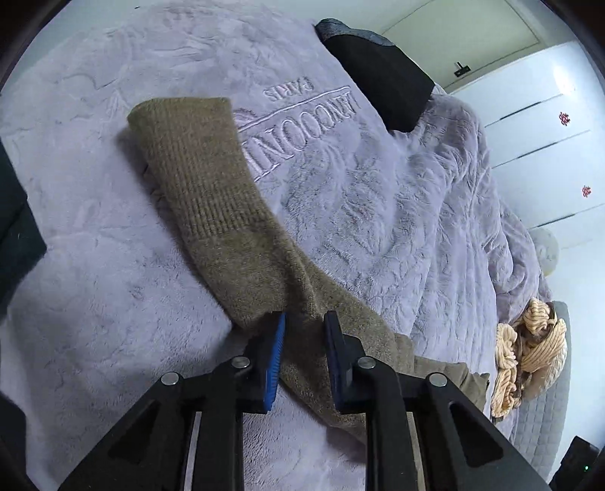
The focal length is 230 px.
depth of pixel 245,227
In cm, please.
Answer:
12 cm.
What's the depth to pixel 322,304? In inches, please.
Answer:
5 in.
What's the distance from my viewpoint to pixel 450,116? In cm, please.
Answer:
33 cm.
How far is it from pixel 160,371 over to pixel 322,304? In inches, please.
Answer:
4 in.
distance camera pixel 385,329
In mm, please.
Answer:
154 mm.
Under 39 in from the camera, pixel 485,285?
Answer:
Yes.
